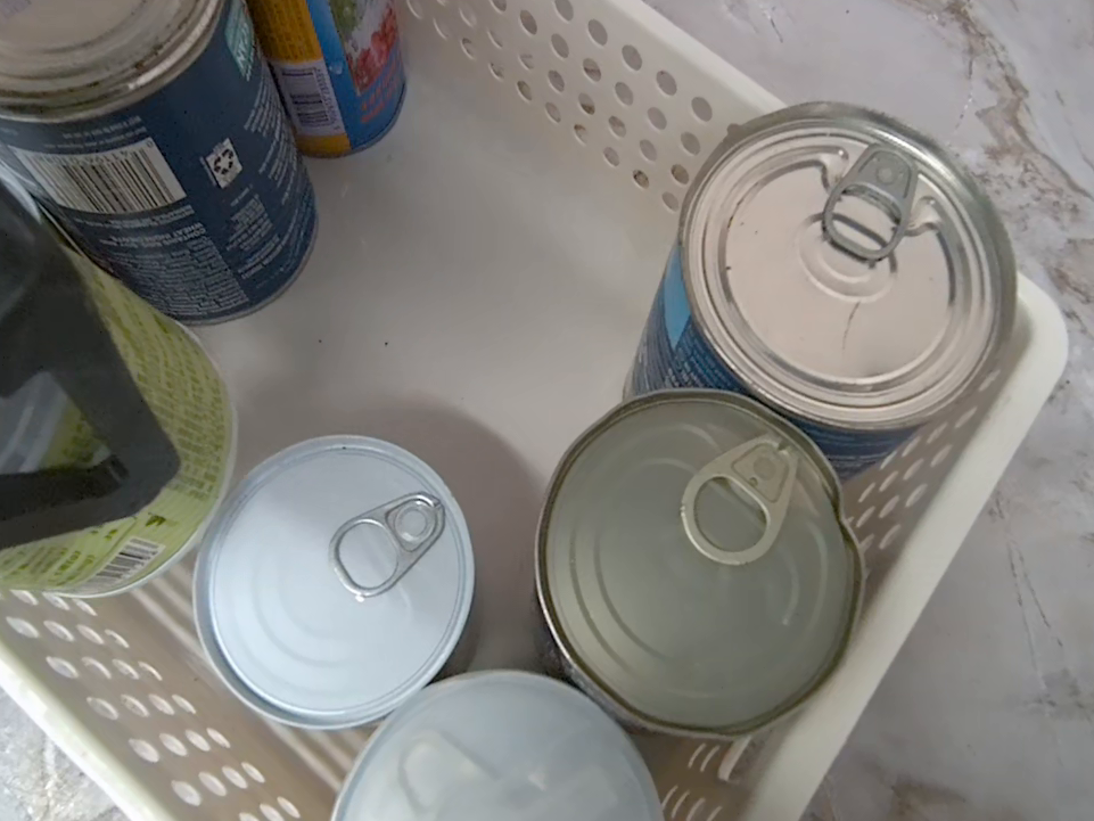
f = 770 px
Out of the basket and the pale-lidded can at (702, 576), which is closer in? pale-lidded can
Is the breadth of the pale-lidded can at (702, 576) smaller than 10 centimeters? Yes.
